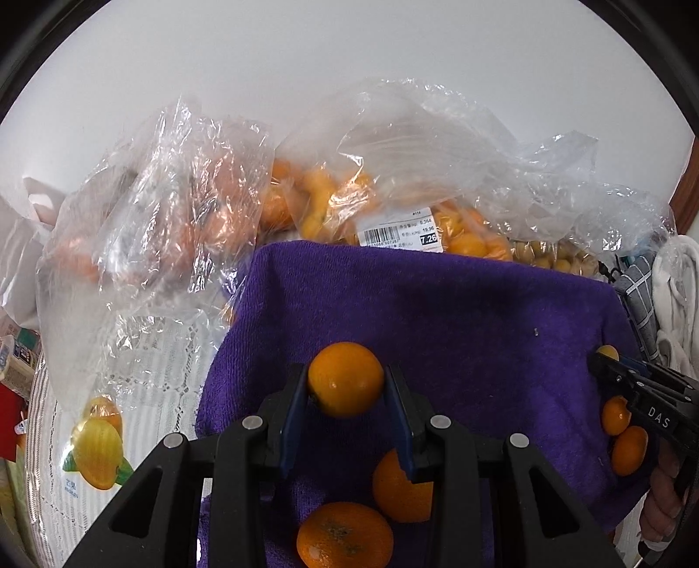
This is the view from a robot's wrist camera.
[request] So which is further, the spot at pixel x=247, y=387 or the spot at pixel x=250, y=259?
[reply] the spot at pixel x=250, y=259
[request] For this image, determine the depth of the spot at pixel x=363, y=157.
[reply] 160 millimeters
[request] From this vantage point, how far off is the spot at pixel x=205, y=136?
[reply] 137 millimeters
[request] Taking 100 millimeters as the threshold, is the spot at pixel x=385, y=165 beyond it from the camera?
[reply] yep
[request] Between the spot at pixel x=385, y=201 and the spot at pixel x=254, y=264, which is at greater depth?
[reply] the spot at pixel x=385, y=201
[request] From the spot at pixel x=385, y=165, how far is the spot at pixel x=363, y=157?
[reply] 17 millimeters
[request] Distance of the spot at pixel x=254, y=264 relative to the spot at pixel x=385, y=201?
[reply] 98 millimeters
